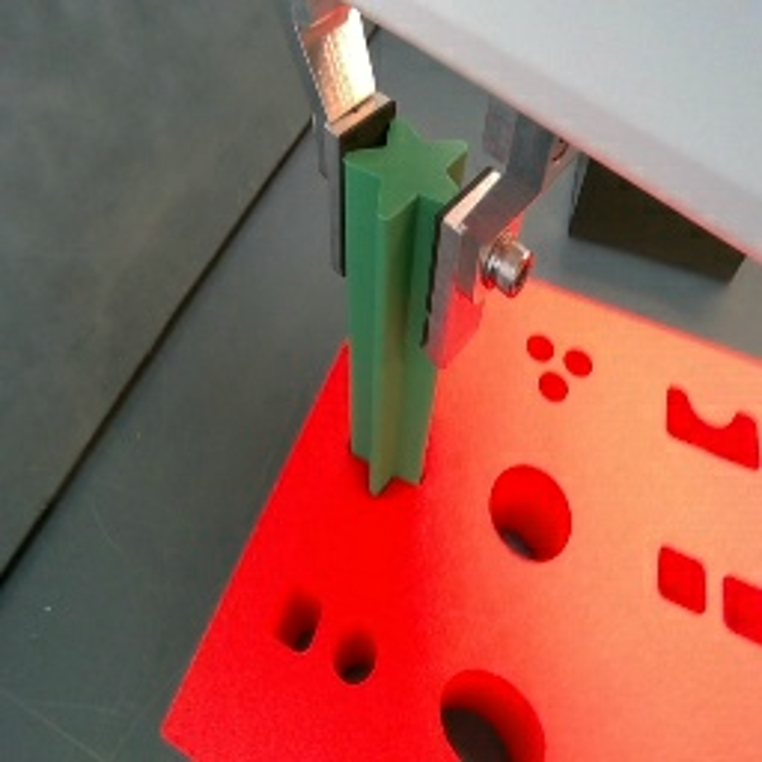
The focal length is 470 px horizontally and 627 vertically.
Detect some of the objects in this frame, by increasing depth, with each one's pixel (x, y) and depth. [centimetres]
- red board with holes: [572, 572]; 19.1 cm
- black block: [608, 209]; 34.4 cm

